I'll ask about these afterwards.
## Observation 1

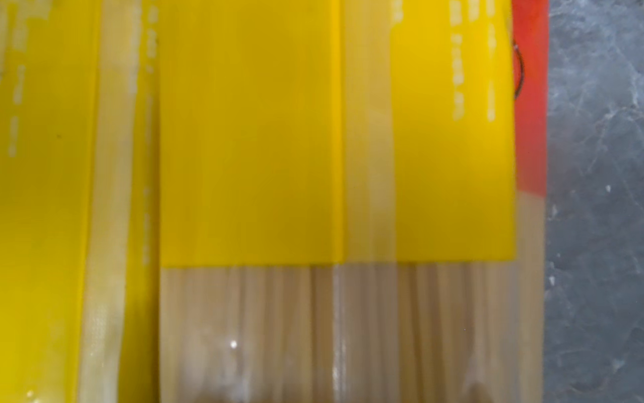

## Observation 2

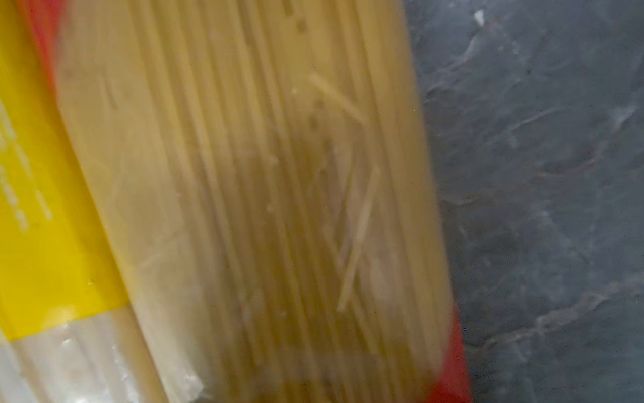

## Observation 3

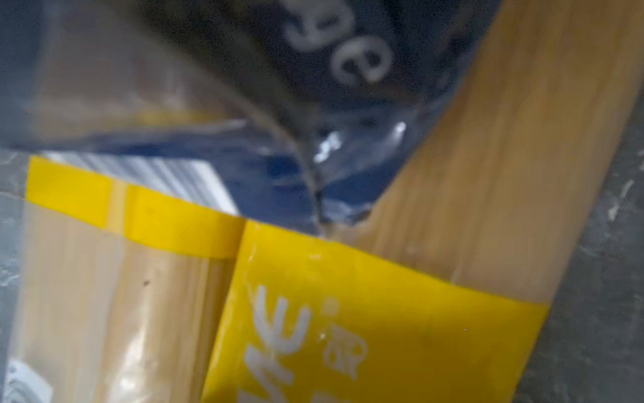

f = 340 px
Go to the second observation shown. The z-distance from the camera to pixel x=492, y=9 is 3 inches.
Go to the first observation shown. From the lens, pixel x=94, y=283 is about 4 inches away.
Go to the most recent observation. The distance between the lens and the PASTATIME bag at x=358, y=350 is 3 inches.
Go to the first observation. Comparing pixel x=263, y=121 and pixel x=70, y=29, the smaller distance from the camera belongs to pixel x=263, y=121.
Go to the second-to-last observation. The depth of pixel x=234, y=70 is 3 inches.
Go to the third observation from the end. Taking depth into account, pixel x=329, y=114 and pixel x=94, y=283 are 3 inches apart.
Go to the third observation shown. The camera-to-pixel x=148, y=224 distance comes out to 4 inches.
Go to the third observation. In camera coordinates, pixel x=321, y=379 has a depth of 3 inches.
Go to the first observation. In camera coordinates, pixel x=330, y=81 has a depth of 3 inches.
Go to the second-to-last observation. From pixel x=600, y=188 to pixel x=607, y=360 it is 2 inches.
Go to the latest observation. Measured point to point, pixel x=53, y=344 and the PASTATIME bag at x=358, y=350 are 4 inches apart.
